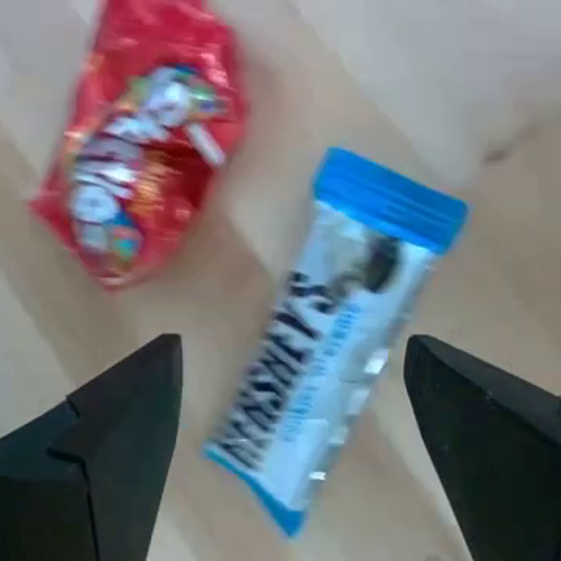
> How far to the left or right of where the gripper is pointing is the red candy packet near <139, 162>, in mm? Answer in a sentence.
The lateral offset of the red candy packet near <139, 162> from the gripper fingertips is 40 millimetres left.
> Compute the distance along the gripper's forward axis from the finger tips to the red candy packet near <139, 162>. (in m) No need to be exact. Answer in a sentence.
Along the tool axis, the red candy packet near <139, 162> sits beyond the tool tip by 0.03 metres.
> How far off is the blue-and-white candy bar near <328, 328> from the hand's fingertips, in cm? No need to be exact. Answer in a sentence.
The straight-line distance between the gripper tips and the blue-and-white candy bar near <328, 328> is 1 centimetre.
